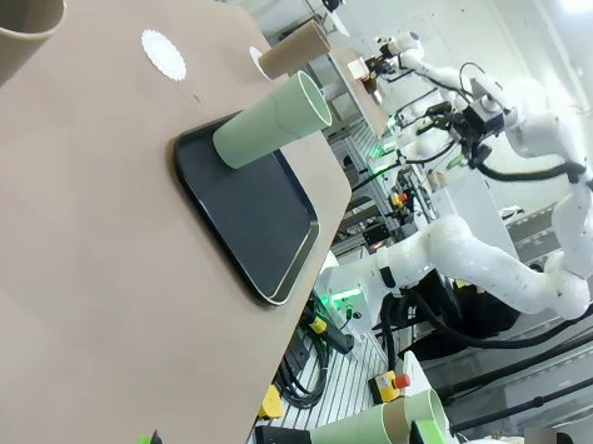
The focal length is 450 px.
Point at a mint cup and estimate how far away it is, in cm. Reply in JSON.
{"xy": [293, 113], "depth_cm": 55.6}
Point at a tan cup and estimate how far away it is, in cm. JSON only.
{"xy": [307, 44], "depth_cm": 92.6}
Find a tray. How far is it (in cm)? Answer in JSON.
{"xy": [254, 206], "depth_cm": 66.9}
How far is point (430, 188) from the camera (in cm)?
289.0
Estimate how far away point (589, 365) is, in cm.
308.2
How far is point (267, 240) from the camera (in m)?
0.664
